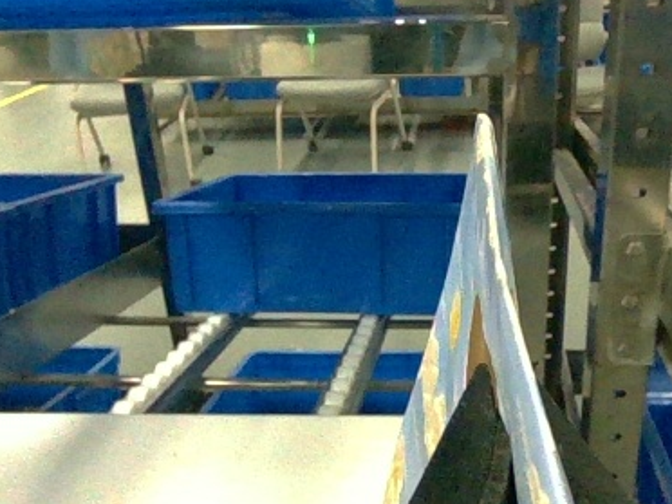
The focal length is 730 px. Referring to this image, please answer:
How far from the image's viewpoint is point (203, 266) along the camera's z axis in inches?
44.23

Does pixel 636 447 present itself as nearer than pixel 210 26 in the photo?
No

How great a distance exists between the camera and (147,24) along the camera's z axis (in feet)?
1.810

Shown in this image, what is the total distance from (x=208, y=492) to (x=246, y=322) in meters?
0.595

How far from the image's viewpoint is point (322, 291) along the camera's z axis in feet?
3.617

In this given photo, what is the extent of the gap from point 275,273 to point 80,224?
1.404ft

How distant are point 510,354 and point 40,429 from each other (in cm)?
68.6

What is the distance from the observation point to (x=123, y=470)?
24.99 inches

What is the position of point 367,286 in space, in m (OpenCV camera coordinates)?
(0.049, 0.051, 1.086)

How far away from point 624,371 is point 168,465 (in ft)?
1.316

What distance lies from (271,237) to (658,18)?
2.259ft

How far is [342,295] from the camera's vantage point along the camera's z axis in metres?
1.099

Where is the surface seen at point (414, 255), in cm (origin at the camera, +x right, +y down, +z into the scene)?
(11.6, 0.5, 105.8)

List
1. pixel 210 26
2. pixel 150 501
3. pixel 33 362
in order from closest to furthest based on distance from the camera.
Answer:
pixel 210 26 < pixel 150 501 < pixel 33 362

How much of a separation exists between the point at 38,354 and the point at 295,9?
2.432 feet

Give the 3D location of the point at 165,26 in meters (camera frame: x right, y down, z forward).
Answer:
(-0.119, -0.159, 0.524)

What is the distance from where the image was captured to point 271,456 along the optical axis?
0.632 meters

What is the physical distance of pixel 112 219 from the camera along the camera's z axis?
144.5 cm

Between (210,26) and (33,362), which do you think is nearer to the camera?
(210,26)

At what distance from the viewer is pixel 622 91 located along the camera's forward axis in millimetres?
528

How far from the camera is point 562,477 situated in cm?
7.3

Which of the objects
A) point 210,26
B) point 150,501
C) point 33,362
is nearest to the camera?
point 210,26
